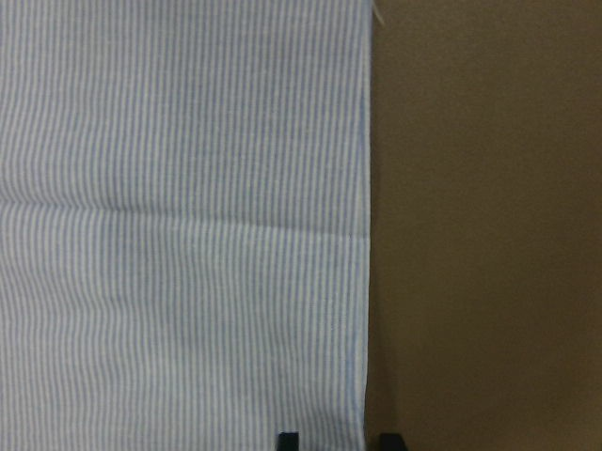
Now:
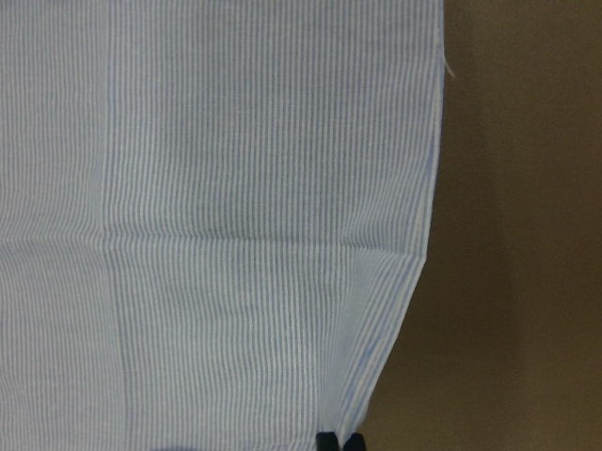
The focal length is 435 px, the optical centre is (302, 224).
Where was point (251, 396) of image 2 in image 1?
[118, 411]
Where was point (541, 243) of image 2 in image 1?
[479, 228]
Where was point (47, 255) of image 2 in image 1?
out of view
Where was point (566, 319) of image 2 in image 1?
[505, 321]
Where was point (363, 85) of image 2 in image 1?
[270, 17]
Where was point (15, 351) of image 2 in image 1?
out of view
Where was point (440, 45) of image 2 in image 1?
out of view
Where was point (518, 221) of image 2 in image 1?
[453, 199]
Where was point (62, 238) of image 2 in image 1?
out of view
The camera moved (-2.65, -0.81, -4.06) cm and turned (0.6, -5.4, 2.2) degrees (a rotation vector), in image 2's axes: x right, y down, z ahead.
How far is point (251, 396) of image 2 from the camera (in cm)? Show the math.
Match in image 1: (118, 411)
Lens distortion: small
Corrected for the turn = (118, 411) rotated by (-0.6, 5.4, -2.2) degrees = (171, 416)
Parallax in x = 171 − 251 = -80 px
Pixels from centre = 171 − 302 = -131 px
Depth = (focal length × move right − pixels from centre × move ahead) ÷ parallax = (435 × (-2.65) − (-131) × (-4.06)) ÷ (-80) = (-1152.75 − 531.86) ÷ (-80) = -1684.61 ÷ (-80) = 21.1 cm
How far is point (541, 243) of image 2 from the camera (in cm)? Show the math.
Match in image 1: (479, 228)
Lens distortion: small
Corrected for the turn = (479, 228) rotated by (-0.6, 5.4, -2.2) degrees = (529, 225)
Parallax in y = 225 − 243 = -18 px
Pixels from centre = 225 − 224 = 1 px
Depth = (focal length × move down − pixels from centre × move ahead) ÷ parallax = (435 × (-0.81) − 1 × (-4.06)) ÷ (-18) = (-352.35 − (-4.06)) ÷ (-18) = -348.29 ÷ (-18) = 19.3 cm
